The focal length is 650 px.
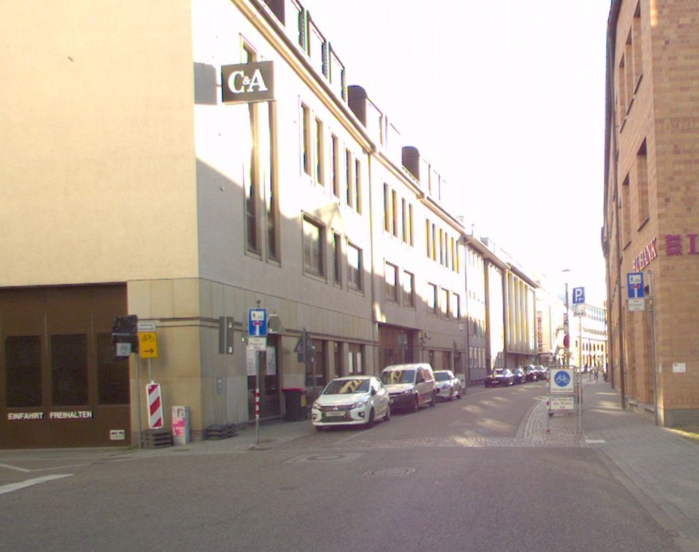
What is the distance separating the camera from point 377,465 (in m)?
10.0

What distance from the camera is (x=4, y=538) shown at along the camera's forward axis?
7.17 m

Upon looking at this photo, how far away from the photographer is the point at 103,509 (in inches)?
329

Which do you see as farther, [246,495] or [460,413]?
[460,413]

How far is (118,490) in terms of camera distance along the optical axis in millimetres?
9640

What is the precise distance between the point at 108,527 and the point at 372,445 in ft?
22.6

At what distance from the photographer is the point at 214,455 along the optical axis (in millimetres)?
13316

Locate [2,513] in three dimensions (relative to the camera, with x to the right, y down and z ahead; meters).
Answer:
(-4.08, 2.89, 8.61)

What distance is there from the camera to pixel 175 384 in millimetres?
16811

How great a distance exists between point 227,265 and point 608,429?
1086 centimetres

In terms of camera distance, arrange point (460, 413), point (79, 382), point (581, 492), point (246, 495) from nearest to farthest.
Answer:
point (581, 492)
point (246, 495)
point (79, 382)
point (460, 413)

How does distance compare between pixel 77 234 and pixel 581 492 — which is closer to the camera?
pixel 581 492

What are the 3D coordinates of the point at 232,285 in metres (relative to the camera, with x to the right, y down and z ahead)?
(-2.98, 0.34, 18.77)

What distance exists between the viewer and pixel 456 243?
48181 mm

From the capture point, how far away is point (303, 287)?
23549 mm

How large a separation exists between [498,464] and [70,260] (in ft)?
41.8

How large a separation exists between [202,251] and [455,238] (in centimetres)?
3293

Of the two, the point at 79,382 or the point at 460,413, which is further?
the point at 460,413

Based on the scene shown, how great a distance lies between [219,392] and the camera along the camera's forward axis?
57.8 ft

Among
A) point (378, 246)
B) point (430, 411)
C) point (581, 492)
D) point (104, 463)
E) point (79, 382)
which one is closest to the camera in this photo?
point (581, 492)

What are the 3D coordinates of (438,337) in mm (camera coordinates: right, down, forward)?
(6080, 4013, 42473)

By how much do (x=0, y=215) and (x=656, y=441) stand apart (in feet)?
54.6

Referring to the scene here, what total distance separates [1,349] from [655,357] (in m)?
16.7
